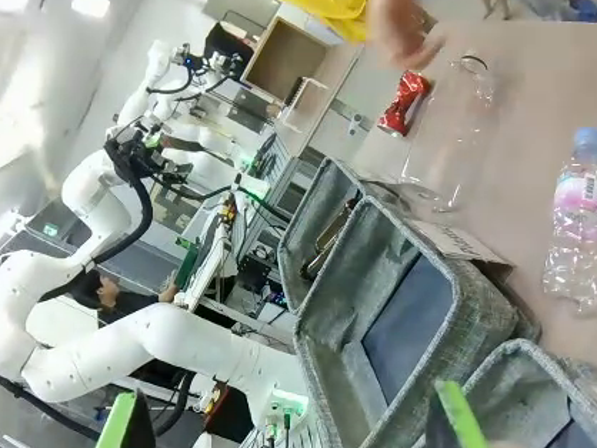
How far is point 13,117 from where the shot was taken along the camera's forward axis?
367.6 cm

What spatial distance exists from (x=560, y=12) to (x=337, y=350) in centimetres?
197.2

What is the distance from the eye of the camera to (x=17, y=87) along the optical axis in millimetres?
3503

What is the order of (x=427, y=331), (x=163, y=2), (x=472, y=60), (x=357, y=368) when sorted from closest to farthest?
(x=427, y=331) < (x=357, y=368) < (x=472, y=60) < (x=163, y=2)

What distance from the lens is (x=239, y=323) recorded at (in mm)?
2552

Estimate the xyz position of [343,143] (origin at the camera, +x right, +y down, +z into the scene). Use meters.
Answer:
(0.205, -0.367, 2.327)

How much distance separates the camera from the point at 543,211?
0.491 metres

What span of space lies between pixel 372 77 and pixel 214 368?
1.646m

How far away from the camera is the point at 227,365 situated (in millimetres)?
1048

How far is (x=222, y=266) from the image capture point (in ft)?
8.990

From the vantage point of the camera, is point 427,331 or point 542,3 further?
point 542,3

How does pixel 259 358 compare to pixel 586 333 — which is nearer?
pixel 586 333

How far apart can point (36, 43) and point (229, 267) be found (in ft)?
7.924

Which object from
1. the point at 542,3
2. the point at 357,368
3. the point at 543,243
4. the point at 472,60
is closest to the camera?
the point at 543,243

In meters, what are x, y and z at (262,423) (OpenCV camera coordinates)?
(-0.076, 0.423, 1.045)

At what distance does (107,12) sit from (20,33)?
5.101 feet

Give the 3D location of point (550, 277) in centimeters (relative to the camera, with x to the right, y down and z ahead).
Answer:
(20.2, 4.0, 38.0)

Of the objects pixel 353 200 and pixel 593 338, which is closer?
pixel 593 338

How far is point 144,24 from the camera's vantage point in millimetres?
5305

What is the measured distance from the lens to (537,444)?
0.345 m

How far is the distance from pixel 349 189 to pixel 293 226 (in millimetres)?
130

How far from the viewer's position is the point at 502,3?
8.590ft

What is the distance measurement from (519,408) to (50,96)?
4.716 metres
